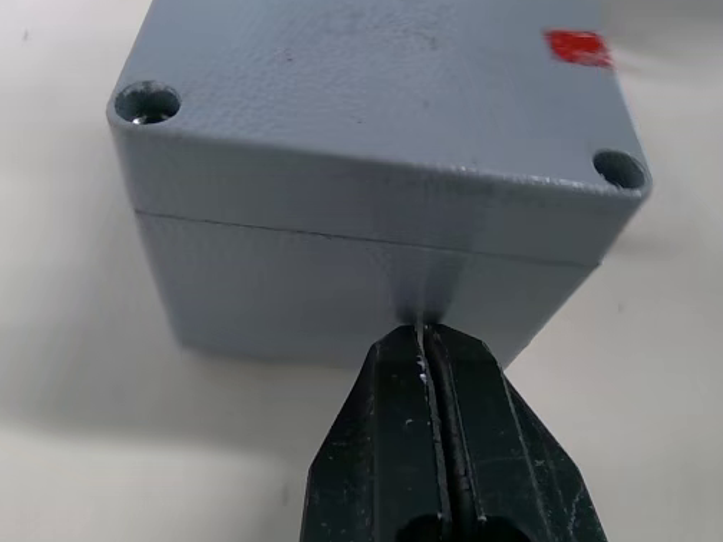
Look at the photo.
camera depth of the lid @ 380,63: 8cm
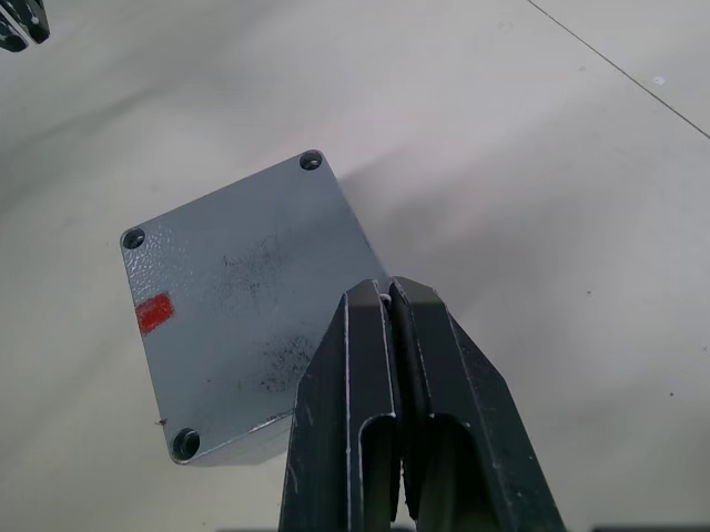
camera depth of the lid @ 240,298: 12cm
